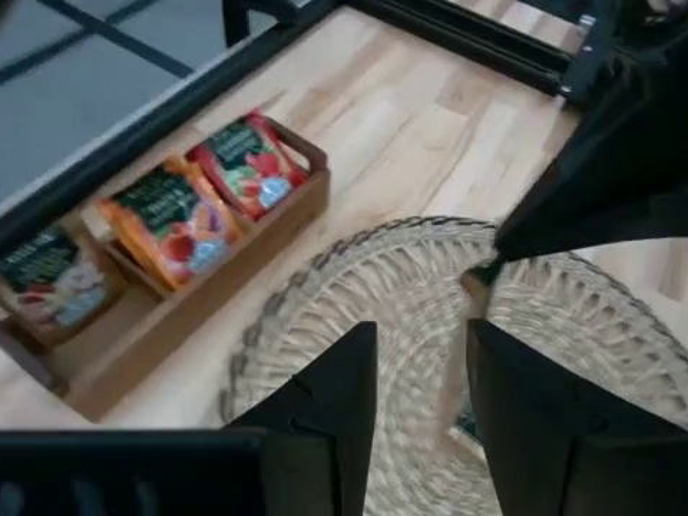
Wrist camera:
- Please tell me the depth of the spot at pixel <327, 306> as seen from the camera. Tell me briefly.
- Roughly 0.36 metres.
- How far from the spot at pixel <552, 318> is the spot at pixel <518, 493>? Answer in a sentence.
- It's about 0.33 metres.
- Work out how much farther the spot at pixel <399, 182> lies from the camera than the spot at pixel <518, 493> does. Answer in a sentence.
- That's about 0.38 metres.
